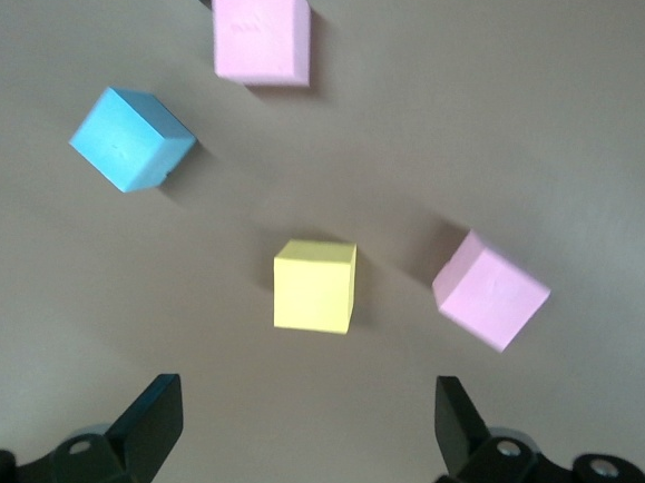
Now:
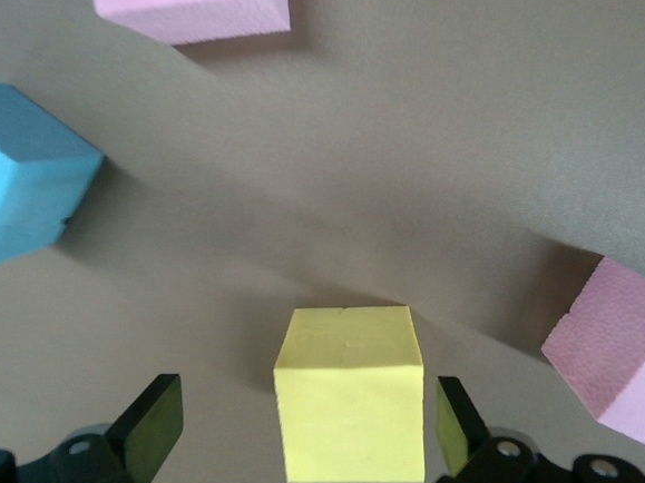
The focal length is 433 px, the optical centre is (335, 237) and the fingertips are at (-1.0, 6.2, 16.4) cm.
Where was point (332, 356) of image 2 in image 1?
[306, 256]
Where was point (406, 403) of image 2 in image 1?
[340, 284]
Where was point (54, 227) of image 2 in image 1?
[161, 176]
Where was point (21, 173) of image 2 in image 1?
[164, 144]
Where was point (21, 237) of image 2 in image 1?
[148, 179]
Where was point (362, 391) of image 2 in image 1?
[319, 274]
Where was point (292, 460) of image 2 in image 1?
[278, 312]
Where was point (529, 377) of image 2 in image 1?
[423, 299]
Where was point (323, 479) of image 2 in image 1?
[293, 325]
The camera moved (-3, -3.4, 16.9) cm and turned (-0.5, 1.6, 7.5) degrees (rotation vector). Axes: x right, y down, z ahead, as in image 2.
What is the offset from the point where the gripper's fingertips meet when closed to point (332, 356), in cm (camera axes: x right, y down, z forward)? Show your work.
In image 1: (306, 256)
Lens distortion: small
With the camera's turn undone = (306, 256) rotated by (0.5, -1.6, -7.5) degrees = (296, 257)
Disparity in y = 257 - 356 = -99 px
Pixels from centre = 257 - 237 = 20 px
Depth = (focal length · move down - pixels from centre · move ahead) / disparity = (433 · (-3.4) - 20 · 16.9) / (-99) = (-1472.2 - 338) / (-99) = -1810.2 / (-99) = 18.3 cm
Right of the camera = (x - centre x) · depth / focal length = (332 - 335) · 18.3 / 433 = -0.1 cm
Down from the camera = (y - centre y) · depth / focal length = (356 - 237) · 18.3 / 433 = 5.0 cm
From the fingertips = (right, down, depth) - fingertips = (-0.1, 5.0, 18.3) - (-1.0, 6.2, 16.4) = (0.9, -1.2, 1.9) cm
Would closing now pinch that exact spot? no
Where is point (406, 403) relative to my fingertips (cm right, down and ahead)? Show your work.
In image 1: (340, 284)
Lens distortion: small
With the camera's turn undone = (340, 284) rotated by (0.5, -1.6, -7.5) degrees = (334, 280)
Disparity in y = 280 - 403 = -123 px
Pixels from centre = 280 - 237 = 43 px
Depth = (focal length · move down - pixels from centre · move ahead) / disparity = (433 · (-3.4) - 43 · 16.9) / (-123) = (-1472.2 - 726.7) / (-123) = -2198.9 / (-123) = 17.9 cm
Right of the camera = (x - centre x) · depth / focal length = (406 - 335) · 17.9 / 433 = 2.9 cm
Down from the camera = (y - centre y) · depth / focal length = (403 - 237) · 17.9 / 433 = 6.9 cm
From the fingertips = (right, down, depth) - fingertips = (2.9, 6.9, 17.9) - (-1.0, 6.2, 16.4) = (3.9, 0.7, 1.5) cm
Would closing now pinch that exact spot? maybe
